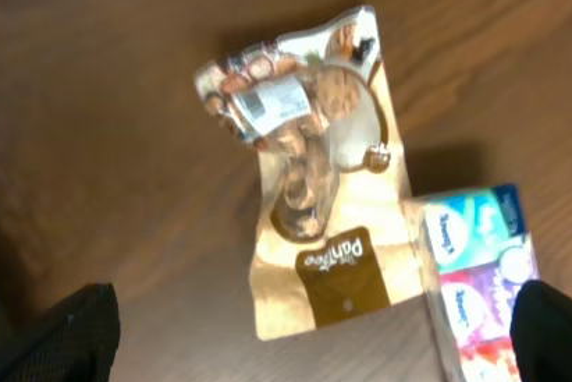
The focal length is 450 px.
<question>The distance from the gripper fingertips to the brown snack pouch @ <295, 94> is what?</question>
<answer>Distance is 25.8 centimeters.</answer>
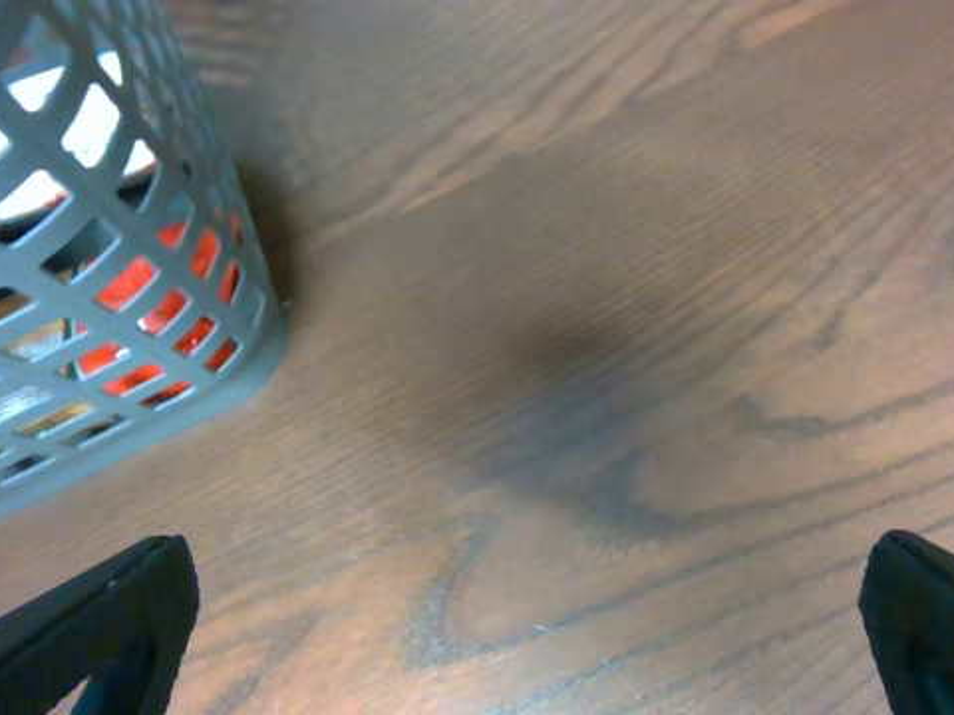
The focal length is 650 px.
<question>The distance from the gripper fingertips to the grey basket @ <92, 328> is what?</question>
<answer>Distance is 20.0 centimeters.</answer>
